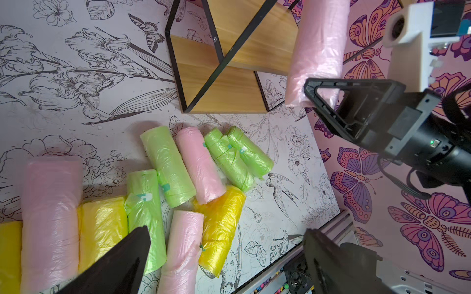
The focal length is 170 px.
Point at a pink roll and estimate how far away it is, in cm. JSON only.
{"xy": [198, 161], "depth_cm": 31.4}
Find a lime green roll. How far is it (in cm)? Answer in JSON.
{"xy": [143, 208], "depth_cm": 23.6}
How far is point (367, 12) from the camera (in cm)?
55.6
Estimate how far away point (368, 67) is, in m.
0.563
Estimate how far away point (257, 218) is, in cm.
40.2
